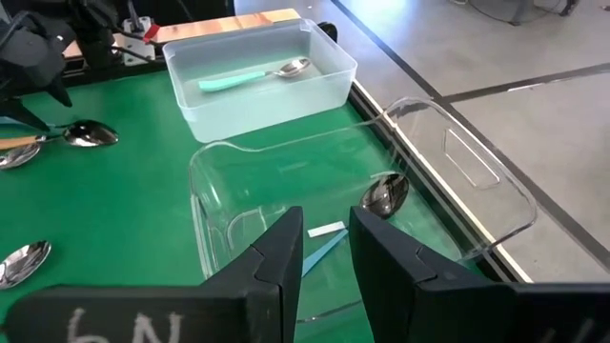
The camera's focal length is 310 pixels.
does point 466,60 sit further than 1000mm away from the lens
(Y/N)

Y.

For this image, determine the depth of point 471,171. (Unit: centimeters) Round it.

30cm.

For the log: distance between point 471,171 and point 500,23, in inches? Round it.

117in.

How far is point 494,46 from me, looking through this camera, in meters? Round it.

2.29m.

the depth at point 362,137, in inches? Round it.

17in.

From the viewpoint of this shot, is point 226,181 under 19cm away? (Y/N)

N.

